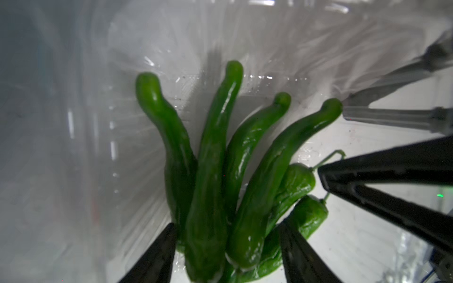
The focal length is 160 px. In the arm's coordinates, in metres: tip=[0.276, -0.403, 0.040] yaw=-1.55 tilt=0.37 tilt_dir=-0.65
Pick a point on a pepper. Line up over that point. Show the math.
Pepper: at (206, 236)
Spot straight below the gripper: (225, 228)
Error right in the image ≈ -0.013 m
Error up in the image ≈ 0.012 m, after correcting for the viewing angle (in raw pixels, the point is below the landing spot)
Image right, in the arm's axes = (cos(yaw), sin(yaw)) = (cos(-1.55), sin(-1.55)) = (0.021, -1.000)
Image up, in the arm's axes = (-sin(yaw), cos(yaw)) = (1.000, 0.021)
Move = error right · image right + error up · image up = -0.013 · (0.021, -1.000) + 0.012 · (1.000, 0.021) = (0.012, 0.013) m
Goal = tip + move = (0.276, -0.403) + (0.012, 0.013) = (0.288, -0.390) m
Distance to move = √(0.012² + 0.013²) = 0.018 m
Lined up already (within 0.02 m)? 0.018 < 0.02, so yes
